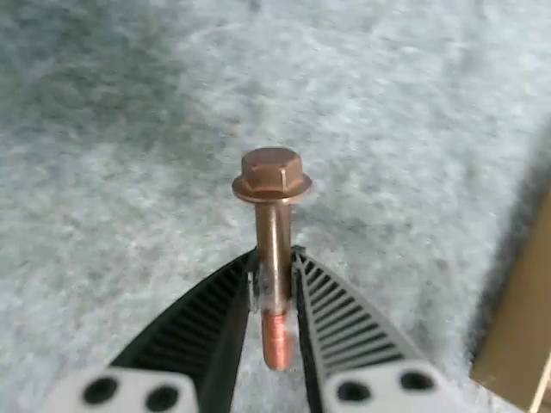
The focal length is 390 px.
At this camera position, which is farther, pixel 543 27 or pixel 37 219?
pixel 543 27

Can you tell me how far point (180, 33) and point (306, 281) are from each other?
12.0 cm

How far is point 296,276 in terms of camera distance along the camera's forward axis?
121 millimetres

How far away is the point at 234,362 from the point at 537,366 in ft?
0.588

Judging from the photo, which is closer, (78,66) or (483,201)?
(78,66)

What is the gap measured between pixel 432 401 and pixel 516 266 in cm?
20.6

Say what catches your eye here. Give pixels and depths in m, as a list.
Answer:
- cardboard box [516, 336]: 0.218 m
- copper bolt [273, 233]: 0.118 m

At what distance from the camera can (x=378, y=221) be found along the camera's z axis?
0.205m

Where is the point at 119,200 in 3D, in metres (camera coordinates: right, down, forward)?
(-0.065, -0.003, 0.163)

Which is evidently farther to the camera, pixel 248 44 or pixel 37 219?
pixel 248 44

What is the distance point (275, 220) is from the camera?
0.117 meters

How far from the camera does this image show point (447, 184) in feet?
0.717

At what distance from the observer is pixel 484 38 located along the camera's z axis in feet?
0.714

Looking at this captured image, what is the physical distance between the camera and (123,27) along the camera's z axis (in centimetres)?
15.8

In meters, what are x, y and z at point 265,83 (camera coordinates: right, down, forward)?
(-0.004, -0.057, 0.179)

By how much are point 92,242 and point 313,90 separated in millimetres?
120

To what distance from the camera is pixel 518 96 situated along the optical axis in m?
0.230

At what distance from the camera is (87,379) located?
0.244 feet
